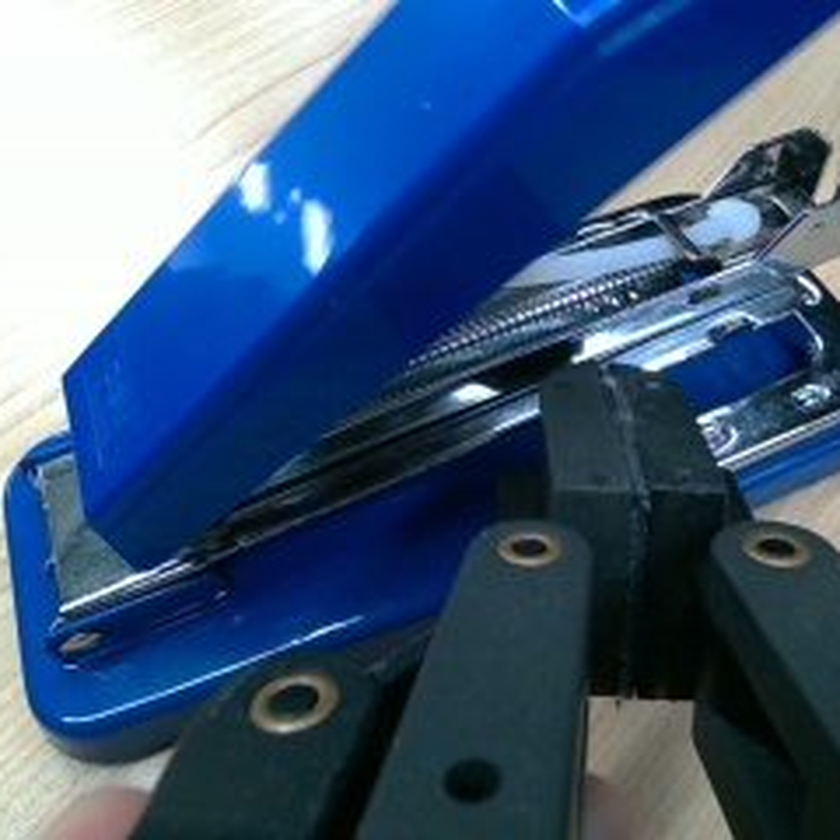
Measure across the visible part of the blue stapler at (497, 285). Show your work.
Physical size ≈ 12.7 cm
Edge pixels: (9, 485), (829, 150)
Size in pixels = √((829 - 9)² + (485 - 150)²) = 886 px
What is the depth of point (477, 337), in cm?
10.2
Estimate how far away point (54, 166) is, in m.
0.165
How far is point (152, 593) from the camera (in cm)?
9.3
